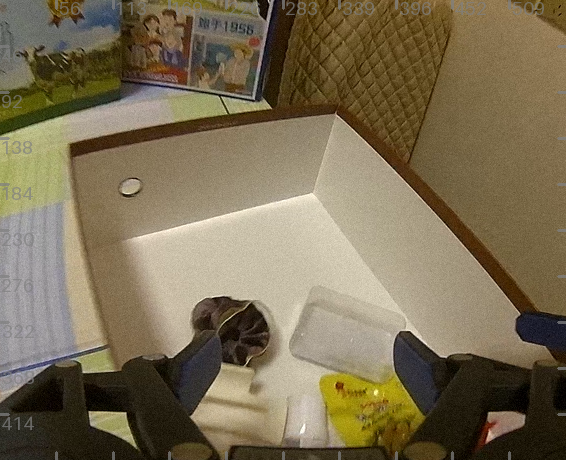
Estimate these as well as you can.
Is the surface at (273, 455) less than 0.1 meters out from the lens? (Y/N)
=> Y.
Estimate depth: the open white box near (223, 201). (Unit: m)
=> 0.380 meters.
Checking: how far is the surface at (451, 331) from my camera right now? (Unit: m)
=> 0.301 meters.
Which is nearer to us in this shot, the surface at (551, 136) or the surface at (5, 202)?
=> The surface at (5, 202).
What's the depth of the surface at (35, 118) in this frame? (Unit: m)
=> 0.439 meters.
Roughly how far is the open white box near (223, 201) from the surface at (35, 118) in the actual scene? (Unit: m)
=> 0.302 meters.
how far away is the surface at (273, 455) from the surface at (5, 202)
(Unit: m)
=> 0.425 meters.
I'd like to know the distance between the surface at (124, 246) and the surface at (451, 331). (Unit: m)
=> 0.295 meters.
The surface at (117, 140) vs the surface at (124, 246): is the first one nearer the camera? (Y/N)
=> Y.
